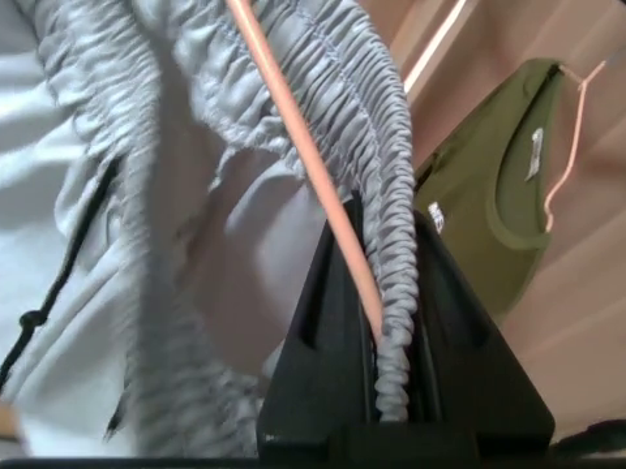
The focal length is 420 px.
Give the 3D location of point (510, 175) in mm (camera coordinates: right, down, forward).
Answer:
(205, -62, 426)

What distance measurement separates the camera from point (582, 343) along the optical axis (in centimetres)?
62.3

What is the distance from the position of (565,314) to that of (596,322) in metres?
0.044

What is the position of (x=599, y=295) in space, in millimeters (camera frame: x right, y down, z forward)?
(413, 88, 580)

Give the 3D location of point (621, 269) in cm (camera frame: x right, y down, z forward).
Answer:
(42.0, 4.7, 54.6)

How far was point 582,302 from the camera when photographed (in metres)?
0.602

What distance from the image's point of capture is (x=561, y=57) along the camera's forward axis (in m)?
0.490

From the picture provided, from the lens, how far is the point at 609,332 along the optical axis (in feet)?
1.921

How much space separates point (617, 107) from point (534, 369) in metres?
0.450

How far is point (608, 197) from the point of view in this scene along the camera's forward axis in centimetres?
52.8

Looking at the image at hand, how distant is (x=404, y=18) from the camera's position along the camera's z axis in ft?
2.070

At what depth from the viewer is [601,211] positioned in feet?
1.772

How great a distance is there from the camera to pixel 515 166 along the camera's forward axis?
1.391 feet

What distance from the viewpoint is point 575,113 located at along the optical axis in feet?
1.648
